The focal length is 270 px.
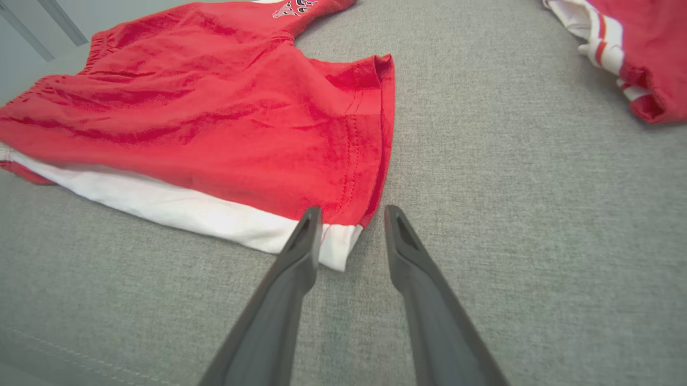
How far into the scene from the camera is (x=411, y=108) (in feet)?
0.517

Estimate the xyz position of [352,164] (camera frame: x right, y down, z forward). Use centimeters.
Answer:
(0.5, -1.3, 13.3)

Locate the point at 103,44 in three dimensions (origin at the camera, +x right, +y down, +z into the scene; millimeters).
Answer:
(-244, -149, 259)

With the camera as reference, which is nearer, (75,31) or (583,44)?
(583,44)

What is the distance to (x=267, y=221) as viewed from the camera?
13.1 cm

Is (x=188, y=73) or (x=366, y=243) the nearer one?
(x=366, y=243)

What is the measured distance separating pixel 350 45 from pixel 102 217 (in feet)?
0.697

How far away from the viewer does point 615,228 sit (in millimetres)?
104

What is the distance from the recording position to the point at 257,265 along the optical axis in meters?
0.127

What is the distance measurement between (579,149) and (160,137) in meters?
0.240

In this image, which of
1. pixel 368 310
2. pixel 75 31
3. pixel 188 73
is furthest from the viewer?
pixel 75 31

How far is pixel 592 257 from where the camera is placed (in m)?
0.100

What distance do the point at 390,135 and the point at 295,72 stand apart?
0.084 m

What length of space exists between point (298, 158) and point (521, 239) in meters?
0.111

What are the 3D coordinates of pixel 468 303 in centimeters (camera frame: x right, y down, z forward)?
(4.9, 4.4, 10.2)

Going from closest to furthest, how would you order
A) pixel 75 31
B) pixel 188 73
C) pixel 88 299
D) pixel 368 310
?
pixel 368 310
pixel 88 299
pixel 188 73
pixel 75 31

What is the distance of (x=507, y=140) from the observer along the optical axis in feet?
0.440

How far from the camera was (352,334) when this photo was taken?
10.5 centimetres

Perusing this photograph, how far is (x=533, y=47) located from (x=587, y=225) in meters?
0.132

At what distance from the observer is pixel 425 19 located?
0.222 metres

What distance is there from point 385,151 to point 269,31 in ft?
0.564

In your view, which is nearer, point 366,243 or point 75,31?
point 366,243

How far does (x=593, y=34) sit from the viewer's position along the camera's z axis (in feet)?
0.465
